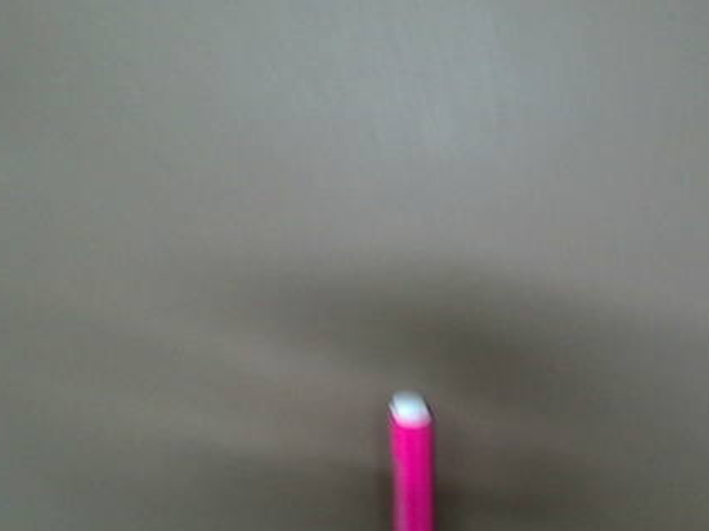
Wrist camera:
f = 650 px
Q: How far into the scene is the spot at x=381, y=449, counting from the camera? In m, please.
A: 0.275 m.
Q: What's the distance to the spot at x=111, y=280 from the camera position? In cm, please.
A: 28.3 cm.
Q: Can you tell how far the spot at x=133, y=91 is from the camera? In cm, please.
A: 27.2 cm.
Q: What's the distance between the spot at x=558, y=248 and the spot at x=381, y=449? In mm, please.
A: 113 mm.
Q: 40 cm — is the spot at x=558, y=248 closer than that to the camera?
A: Yes.
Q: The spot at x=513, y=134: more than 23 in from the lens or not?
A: No.
